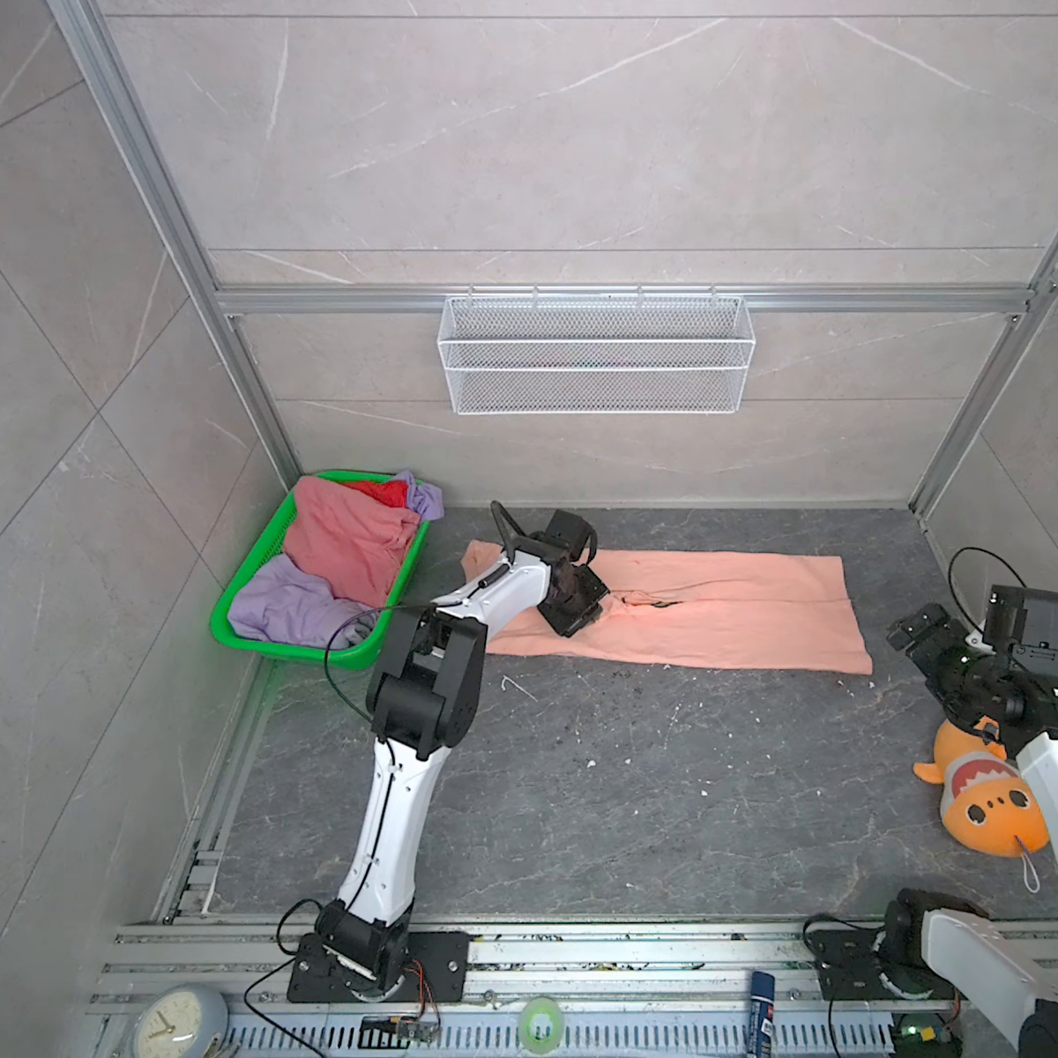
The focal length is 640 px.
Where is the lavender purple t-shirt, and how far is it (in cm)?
(286, 603), 100.3 cm
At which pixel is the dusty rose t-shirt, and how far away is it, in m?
(360, 540), 1.060 m
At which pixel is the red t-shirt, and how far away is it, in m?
(391, 493), 1.082 m
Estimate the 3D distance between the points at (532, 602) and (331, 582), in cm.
45.2
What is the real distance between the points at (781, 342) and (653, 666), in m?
0.54
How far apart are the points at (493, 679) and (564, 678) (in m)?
0.11
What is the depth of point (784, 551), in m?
1.17
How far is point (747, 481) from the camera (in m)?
1.23
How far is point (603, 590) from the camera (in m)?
0.95
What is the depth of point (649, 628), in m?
1.05
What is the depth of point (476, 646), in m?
0.60
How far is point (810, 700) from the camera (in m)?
0.98
